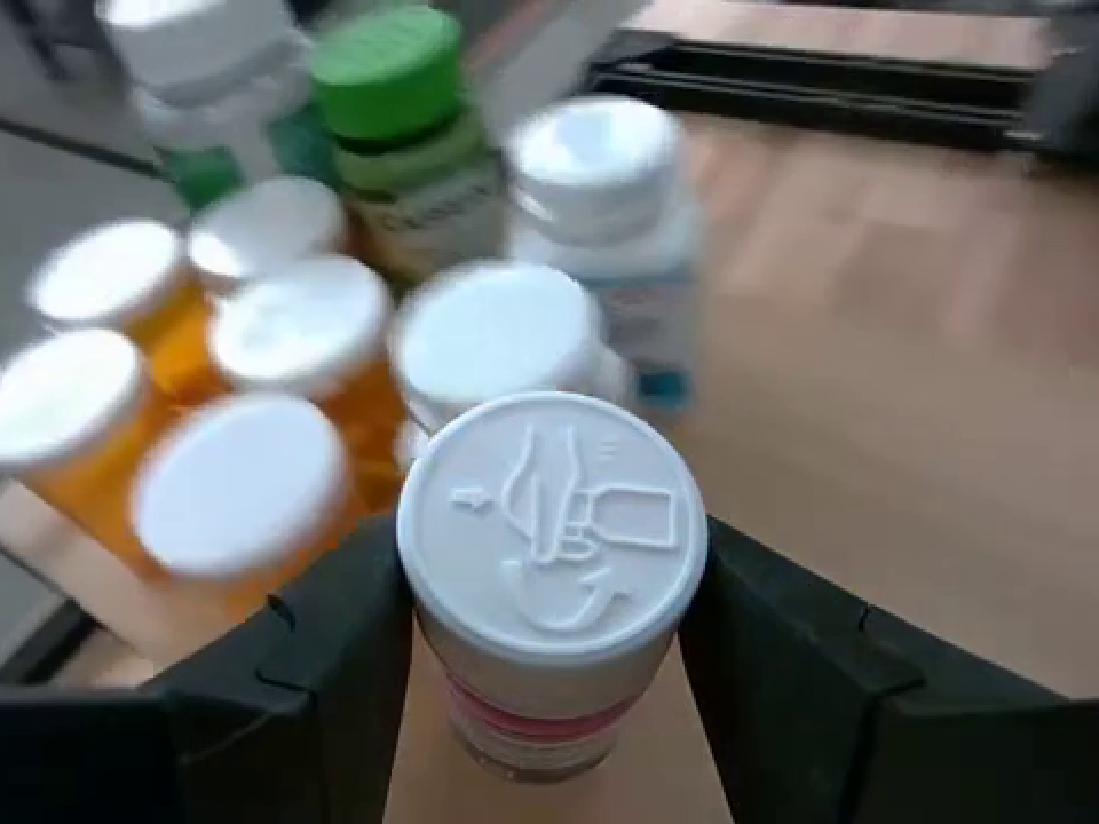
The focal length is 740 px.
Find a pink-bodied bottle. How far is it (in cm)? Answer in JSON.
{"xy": [555, 571], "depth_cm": 8.6}
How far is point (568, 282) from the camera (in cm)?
14.8
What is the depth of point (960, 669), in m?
0.06
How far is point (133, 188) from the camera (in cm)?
226.3
